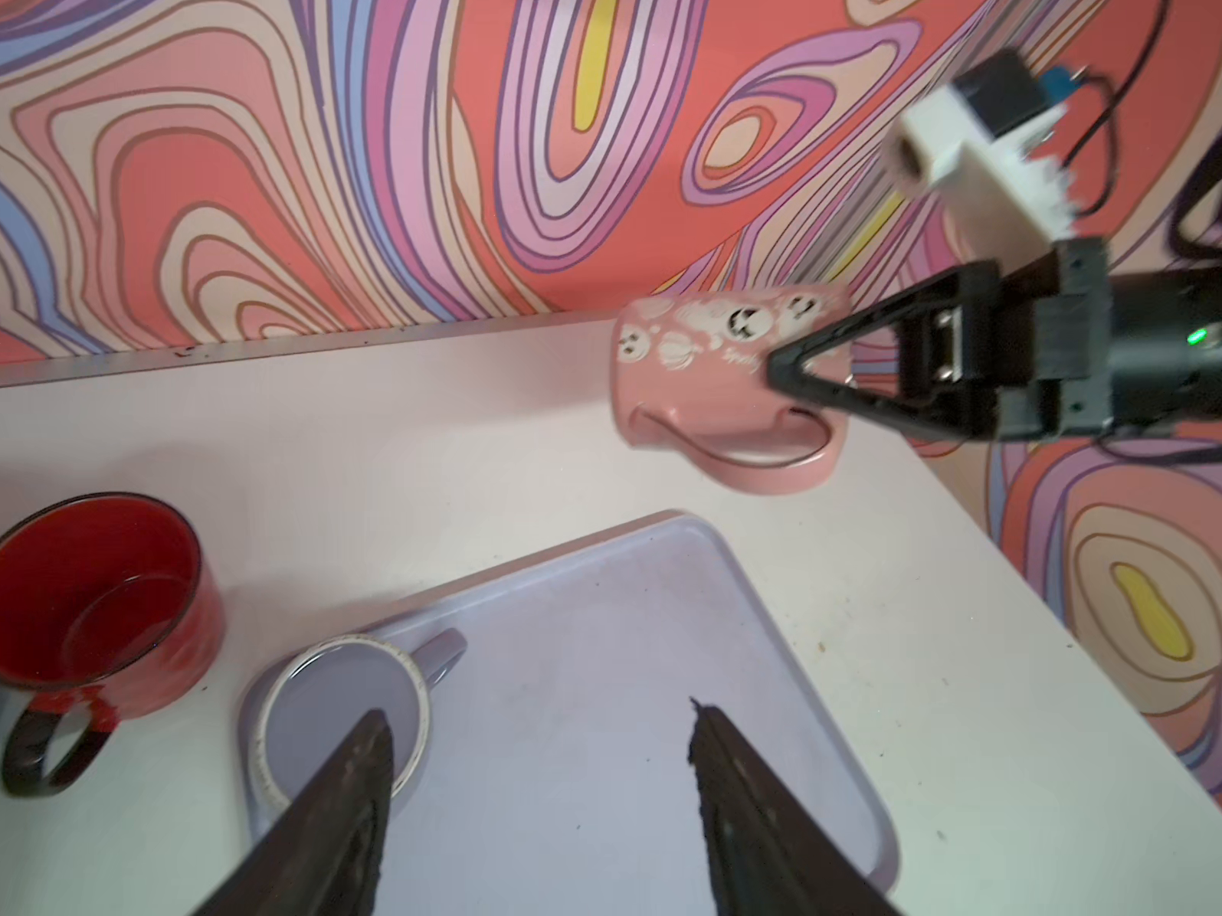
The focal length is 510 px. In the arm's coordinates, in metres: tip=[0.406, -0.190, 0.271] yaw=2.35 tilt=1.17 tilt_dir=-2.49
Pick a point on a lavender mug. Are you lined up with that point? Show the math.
Lavender mug: pixel (337, 707)
Going straight down, the gripper lands at: (404, 846)
Offset right in the picture: about -0.046 m
Offset up in the picture: about 0.044 m
Picture right, in the arm's axes = (cos(yaw), sin(yaw)) = (cos(2.35), sin(2.35)) = (-0.703, 0.711)
Picture up, in the arm's axes = (-sin(yaw), cos(yaw)) = (-0.711, -0.703)
Move = offset right * picture right + offset up * picture up = -0.046 * (-0.703, 0.711) + 0.044 * (-0.711, -0.703) = (0.001, -0.064) m
Goal = tip + move = (0.406, -0.190) + (0.001, -0.064) = (0.407, -0.254) m
Length of the move = sqrt(0.001^2 + (-0.064)^2) = 0.064 m
Lined up (within 0.02 m)? 0.064 >= 0.02, so no
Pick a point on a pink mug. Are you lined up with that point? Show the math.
Pink mug: pixel (693, 377)
Going straight down, the gripper lands at: (404, 846)
Offset right in the picture: about 0.098 m
Offset up in the picture: about 0.172 m
Picture right, in the arm's axes = (cos(yaw), sin(yaw)) = (cos(2.35), sin(2.35)) = (-0.703, 0.711)
Picture up, in the arm's axes = (-sin(yaw), cos(yaw)) = (-0.711, -0.703)
Move = offset right * picture right + offset up * picture up = 0.098 * (-0.703, 0.711) + 0.172 * (-0.711, -0.703) = (-0.191, -0.051) m
Goal = tip + move = (0.406, -0.190) + (-0.191, -0.051) = (0.215, -0.241) m
Length of the move = sqrt((-0.191)^2 + (-0.051)^2) = 0.198 m
Lined up (within 0.02 m)? 0.198 >= 0.02, so no
